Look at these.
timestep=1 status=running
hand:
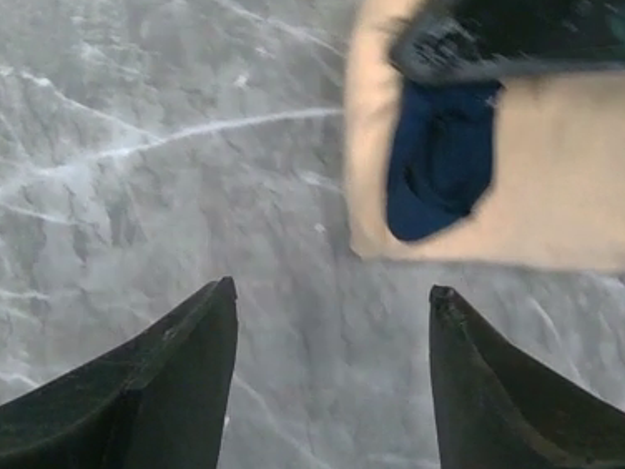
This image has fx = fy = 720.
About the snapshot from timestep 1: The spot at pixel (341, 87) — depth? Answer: Roughly 18.7 centimeters from the viewpoint.
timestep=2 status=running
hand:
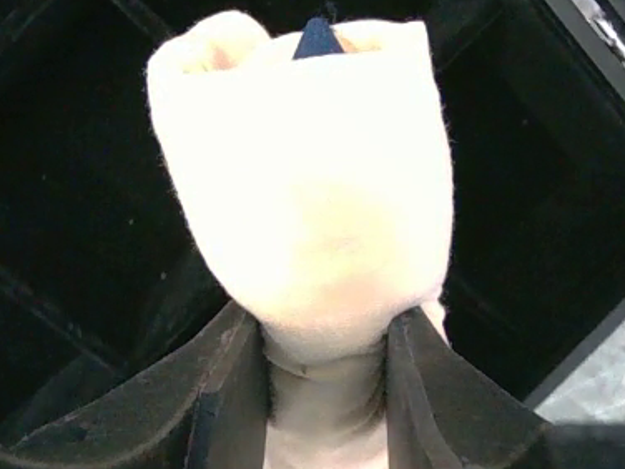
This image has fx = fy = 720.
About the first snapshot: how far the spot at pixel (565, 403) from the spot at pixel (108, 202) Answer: That's roughly 14.2 centimeters.
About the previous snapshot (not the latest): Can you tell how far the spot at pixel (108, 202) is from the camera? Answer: That's 19.5 centimeters.
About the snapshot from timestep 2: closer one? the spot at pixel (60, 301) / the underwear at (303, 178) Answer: the underwear at (303, 178)
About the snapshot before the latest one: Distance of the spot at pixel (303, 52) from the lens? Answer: It's roughly 18.3 centimeters from the lens.
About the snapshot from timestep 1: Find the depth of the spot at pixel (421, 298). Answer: It's 21.0 centimeters away.
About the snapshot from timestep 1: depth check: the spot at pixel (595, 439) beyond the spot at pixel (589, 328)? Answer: No
